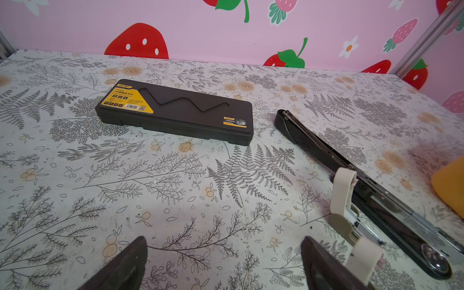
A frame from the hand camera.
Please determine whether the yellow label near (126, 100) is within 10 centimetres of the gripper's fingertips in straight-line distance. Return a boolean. False
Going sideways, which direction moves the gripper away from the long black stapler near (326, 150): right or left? Left.
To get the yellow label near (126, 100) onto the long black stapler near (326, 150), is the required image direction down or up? Down.
